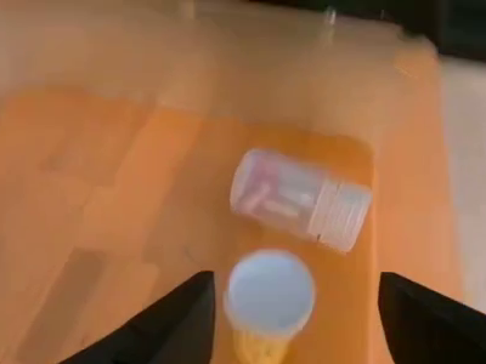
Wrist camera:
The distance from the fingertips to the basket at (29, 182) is 175 mm.
